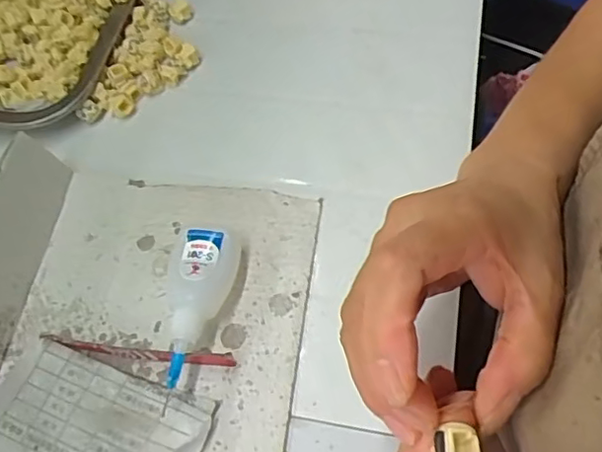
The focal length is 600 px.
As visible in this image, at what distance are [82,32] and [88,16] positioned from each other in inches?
0.52

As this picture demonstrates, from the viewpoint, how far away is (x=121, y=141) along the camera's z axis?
387mm

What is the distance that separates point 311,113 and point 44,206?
17.4 cm

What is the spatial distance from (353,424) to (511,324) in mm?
106

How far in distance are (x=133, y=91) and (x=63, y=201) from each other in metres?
0.088

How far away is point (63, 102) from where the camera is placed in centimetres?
38.4

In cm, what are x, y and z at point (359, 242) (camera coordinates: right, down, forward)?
(3.3, 0.9, 33.3)

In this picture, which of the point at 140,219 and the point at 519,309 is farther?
the point at 140,219

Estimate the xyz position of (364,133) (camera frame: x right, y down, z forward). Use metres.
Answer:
(0.040, -0.058, 0.376)

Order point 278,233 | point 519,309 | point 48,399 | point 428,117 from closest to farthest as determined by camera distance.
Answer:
point 519,309 → point 48,399 → point 278,233 → point 428,117

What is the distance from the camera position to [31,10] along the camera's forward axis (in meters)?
0.425

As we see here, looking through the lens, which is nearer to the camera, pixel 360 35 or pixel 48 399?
pixel 48 399

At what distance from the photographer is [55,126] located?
38.9 cm

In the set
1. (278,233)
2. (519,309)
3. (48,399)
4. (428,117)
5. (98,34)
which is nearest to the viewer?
(519,309)

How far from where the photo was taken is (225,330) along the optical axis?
315 mm

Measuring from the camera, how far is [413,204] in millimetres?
225

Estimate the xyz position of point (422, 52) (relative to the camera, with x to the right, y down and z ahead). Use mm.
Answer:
(82, -117, 404)

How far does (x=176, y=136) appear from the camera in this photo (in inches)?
15.25

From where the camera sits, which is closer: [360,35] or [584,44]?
[584,44]

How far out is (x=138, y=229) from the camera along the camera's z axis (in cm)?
35.0

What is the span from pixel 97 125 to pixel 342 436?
253 millimetres

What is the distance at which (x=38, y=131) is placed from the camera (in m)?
0.382
